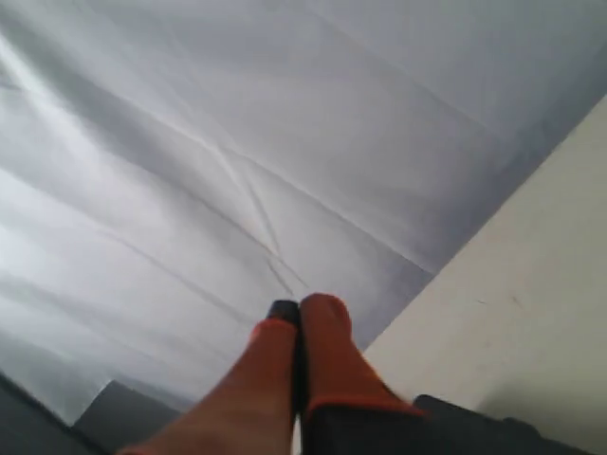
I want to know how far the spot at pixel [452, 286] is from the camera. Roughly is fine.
The camera is 0.62 m from the spot at pixel [452, 286].
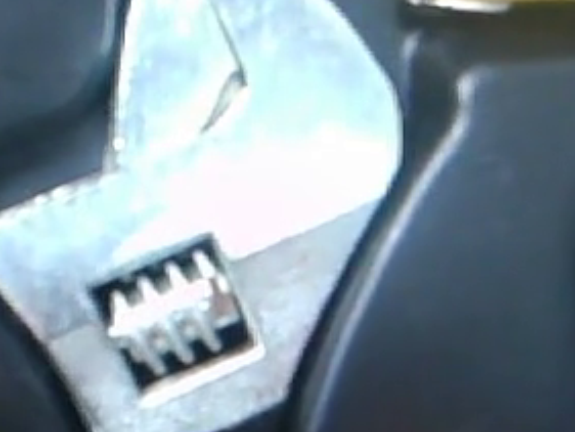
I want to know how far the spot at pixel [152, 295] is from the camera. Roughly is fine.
The camera is 0.11 m from the spot at pixel [152, 295].
